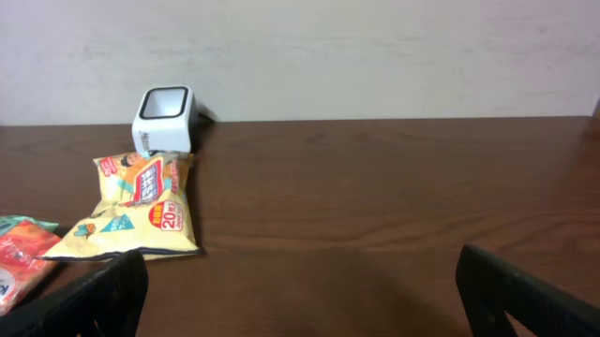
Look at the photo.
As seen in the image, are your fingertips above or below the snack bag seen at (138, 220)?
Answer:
below
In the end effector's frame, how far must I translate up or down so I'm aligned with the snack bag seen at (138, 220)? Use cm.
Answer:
10.1 cm down
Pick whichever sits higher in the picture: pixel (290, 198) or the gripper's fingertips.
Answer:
pixel (290, 198)
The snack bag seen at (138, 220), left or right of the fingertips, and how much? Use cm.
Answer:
15.8 cm to the left
